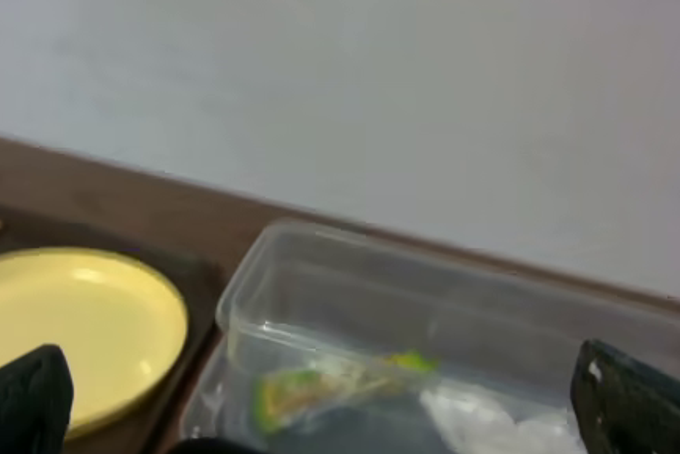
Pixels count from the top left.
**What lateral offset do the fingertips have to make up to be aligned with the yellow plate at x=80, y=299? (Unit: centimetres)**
18.5 cm to the left

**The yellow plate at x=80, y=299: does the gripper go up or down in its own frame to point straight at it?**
down

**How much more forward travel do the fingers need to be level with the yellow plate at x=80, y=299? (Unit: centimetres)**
approx. 26.2 cm

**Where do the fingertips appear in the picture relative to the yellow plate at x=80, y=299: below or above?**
below

